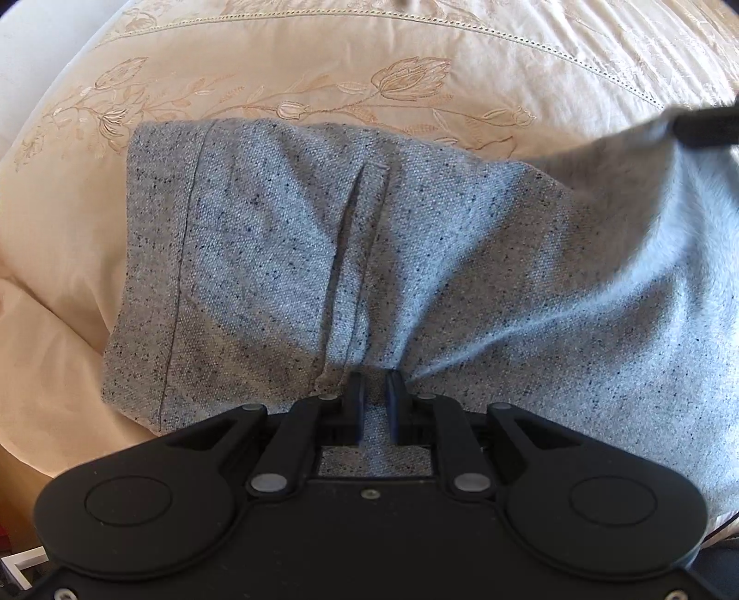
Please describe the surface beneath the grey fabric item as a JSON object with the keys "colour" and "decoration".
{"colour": "cream", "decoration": "floral embroidery"}

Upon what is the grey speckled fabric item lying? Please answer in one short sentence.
The grey speckled fabric item is lying on a cream embroidered cover.

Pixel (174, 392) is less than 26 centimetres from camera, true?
yep

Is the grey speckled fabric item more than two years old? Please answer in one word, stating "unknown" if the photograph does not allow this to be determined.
Unknown

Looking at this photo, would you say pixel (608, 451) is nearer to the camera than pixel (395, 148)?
yep

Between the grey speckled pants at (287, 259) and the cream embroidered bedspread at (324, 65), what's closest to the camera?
Between the grey speckled pants at (287, 259) and the cream embroidered bedspread at (324, 65), the one closer to the camera is the grey speckled pants.

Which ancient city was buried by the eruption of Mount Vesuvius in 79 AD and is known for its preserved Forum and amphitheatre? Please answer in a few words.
The city of Pompeii

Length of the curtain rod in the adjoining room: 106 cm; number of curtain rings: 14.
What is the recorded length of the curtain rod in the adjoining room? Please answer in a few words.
106 cm

